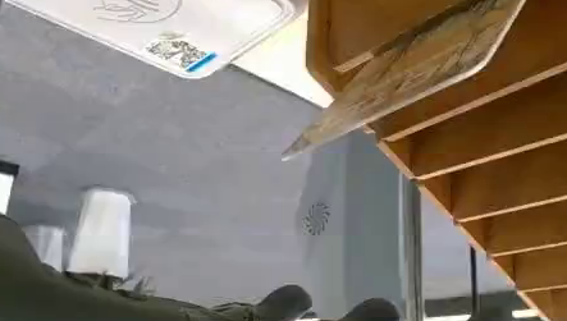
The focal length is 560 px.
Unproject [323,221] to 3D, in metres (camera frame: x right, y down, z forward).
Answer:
(0.104, 0.158, 1.413)

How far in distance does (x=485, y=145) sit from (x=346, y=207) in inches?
46.13

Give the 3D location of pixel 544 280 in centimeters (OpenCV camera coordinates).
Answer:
(11.3, 5.2, 22.5)

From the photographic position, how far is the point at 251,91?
194.1 centimetres

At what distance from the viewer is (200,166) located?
2.63 meters

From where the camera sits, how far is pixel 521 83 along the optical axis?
0.16 m

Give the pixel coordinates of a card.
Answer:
(412, 59)

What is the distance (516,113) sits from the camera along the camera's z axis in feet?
0.59

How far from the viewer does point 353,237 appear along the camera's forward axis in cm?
133.3

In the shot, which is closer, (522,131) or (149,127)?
(522,131)

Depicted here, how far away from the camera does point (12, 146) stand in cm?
254.8

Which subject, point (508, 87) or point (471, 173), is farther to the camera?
point (471, 173)

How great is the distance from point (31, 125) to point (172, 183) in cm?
72.1

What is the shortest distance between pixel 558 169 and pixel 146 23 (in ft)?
0.56

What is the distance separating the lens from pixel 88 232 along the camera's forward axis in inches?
114.00

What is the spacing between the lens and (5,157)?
2678 millimetres

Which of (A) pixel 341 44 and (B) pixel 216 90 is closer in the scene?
(A) pixel 341 44

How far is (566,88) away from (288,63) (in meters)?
0.17
